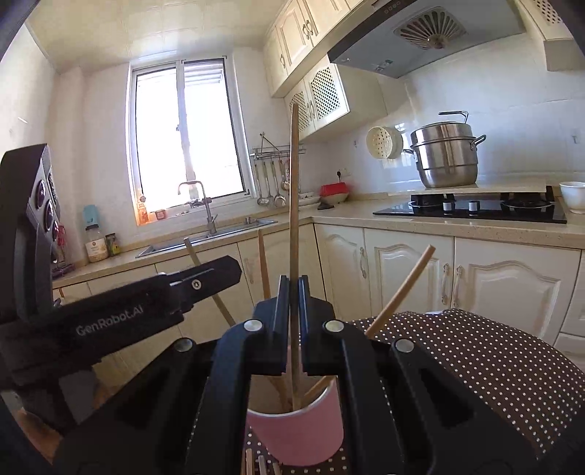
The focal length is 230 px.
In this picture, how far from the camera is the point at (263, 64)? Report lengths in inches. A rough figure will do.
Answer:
around 64 in
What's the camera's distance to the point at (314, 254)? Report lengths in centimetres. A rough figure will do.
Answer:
around 125 cm
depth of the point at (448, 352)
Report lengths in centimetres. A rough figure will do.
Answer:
around 21 cm
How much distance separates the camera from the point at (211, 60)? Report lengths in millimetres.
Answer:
around 1524 mm
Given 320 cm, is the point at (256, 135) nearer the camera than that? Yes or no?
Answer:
yes
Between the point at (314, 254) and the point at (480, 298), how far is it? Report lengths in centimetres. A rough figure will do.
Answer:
around 91 cm
